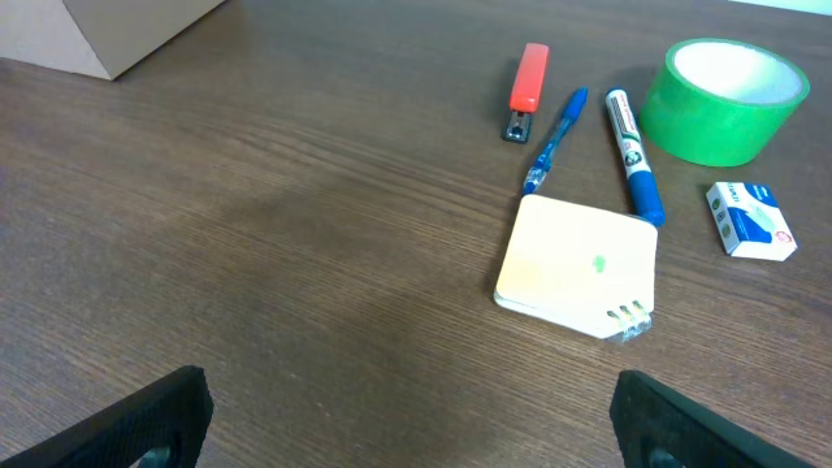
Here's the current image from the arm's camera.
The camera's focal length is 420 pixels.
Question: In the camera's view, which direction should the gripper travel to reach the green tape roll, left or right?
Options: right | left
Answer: right

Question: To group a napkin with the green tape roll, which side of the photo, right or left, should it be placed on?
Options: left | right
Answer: right

